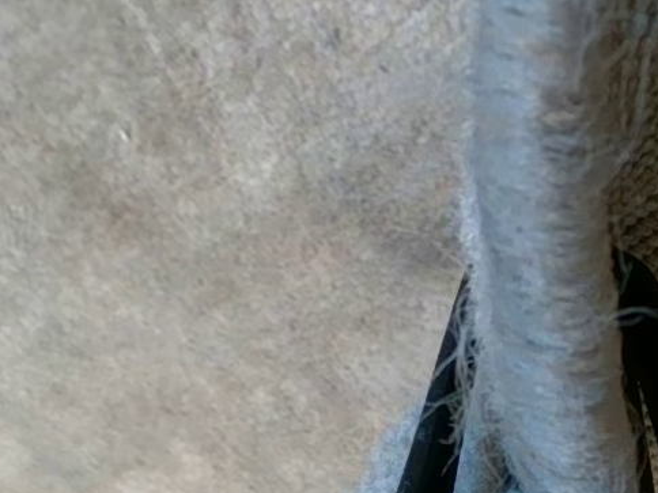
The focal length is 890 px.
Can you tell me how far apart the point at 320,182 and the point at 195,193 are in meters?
0.04

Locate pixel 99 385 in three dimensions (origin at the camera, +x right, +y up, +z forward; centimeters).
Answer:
(-8.8, -5.5, 36.8)

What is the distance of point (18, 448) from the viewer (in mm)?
423

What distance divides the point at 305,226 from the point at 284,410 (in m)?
0.09

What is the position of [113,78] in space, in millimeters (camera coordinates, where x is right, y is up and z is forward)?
(-58, 46, 267)

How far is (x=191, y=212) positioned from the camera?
0.29 metres

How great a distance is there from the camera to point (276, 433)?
347mm

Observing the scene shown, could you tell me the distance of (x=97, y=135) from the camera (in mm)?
284

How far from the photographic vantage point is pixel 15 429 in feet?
1.35

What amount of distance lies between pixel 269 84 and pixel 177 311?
10.5 centimetres

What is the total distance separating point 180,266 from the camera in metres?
0.31

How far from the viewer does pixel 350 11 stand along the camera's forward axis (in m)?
0.23

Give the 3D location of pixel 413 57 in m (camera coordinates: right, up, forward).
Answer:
(0.022, 0.047, 0.227)

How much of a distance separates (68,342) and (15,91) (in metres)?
0.11

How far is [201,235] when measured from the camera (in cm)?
29.4

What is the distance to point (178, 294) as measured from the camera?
12.42 inches

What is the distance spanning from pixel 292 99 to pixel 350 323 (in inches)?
3.19

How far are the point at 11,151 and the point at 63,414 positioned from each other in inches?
5.34
